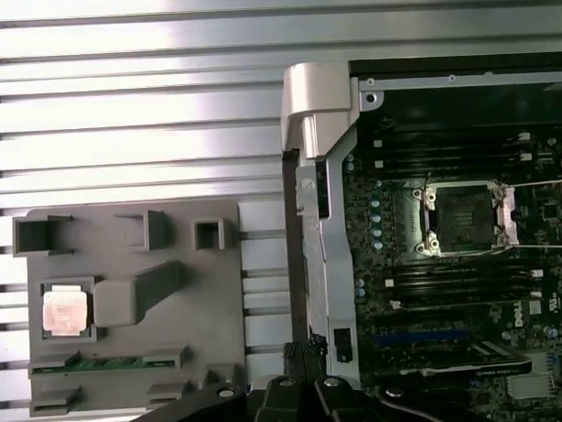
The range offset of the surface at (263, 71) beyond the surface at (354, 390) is 28.0 cm.
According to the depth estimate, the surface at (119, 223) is 37.2 cm from the camera.
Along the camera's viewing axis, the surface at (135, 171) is 38.0 cm out.
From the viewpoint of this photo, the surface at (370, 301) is 36.1 cm away.
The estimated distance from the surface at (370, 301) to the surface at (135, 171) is 27.6 cm.
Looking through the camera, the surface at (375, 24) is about 39.0 cm away.
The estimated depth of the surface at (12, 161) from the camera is 37.9 cm.
